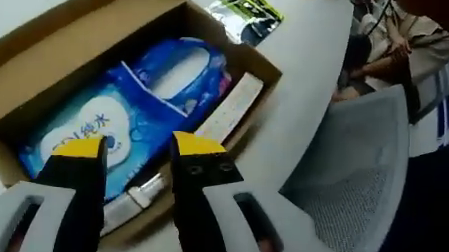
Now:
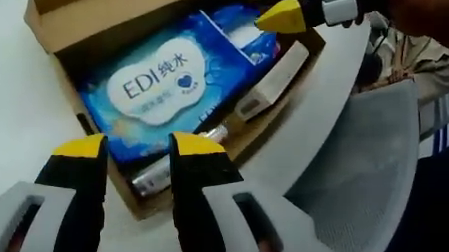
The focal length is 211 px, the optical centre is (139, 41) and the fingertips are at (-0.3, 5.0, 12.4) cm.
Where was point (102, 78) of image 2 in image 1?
[35, 141]
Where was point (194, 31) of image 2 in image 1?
[117, 86]
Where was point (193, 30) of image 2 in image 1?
[116, 85]
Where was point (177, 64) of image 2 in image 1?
[99, 125]
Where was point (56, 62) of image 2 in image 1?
out of view
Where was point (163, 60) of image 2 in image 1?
[85, 122]
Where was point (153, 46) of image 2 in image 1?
[76, 107]
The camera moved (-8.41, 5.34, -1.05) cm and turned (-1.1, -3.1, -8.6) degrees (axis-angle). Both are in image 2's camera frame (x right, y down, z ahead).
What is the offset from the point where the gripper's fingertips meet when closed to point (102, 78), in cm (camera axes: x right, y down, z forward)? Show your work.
Match in image 1: (35, 141)
Lens distortion: too large to triangulate
Depth by eye: about 22.1 cm
Right of the camera: about -4.0 cm
Down from the camera: about 4.0 cm
From the fingertips = (right, down, depth) - fingertips = (-4.0, 4.0, 22.1) - (-0.3, 5.0, 12.4) = (-3.7, -1.0, 9.7) cm
Between the fingers? no
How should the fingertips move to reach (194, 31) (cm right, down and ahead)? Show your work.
Match in image 1: (117, 86)
Lens distortion: small
Without the rotation = (117, 86) rotated by (1.1, 3.1, 8.6) degrees = (122, 79)
Parallax in x = 122 - 194 = -72 px
Pixels from centre = 122 - 139 = -17 px
Depth = (focal length * move right - pixels from centre * move ahead) / parallax = (211 * (-8.41) - (-17) * (-1.05)) / (-72) = (-1774.51 - 17.85) / (-72) = -1792.36 / (-72) = 24.9 cm
Right of the camera = (x - centre x) * depth / focal length = (194 - 139) * 24.9 / 211 = 6.5 cm
Down from the camera = (y - centre y) * depth / focal length = (31 - 41) * 24.9 / 211 = -1.2 cm
From the fingertips = (right, down, depth) - fingertips = (6.5, -1.2, 24.9) - (-0.3, 5.0, 12.4) = (6.8, -6.2, 12.5) cm
Between the fingers? no
